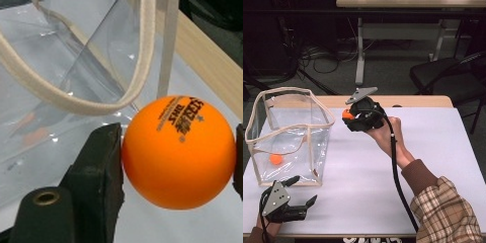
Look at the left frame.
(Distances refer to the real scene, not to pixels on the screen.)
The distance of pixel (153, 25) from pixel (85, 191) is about five inches.
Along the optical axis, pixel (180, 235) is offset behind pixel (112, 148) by eight inches.
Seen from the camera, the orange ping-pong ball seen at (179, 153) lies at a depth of three inches.
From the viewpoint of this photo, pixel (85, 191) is three inches away.
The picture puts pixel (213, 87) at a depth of seventeen inches.
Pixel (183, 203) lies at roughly three inches from the camera.
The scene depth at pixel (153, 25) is seven inches.
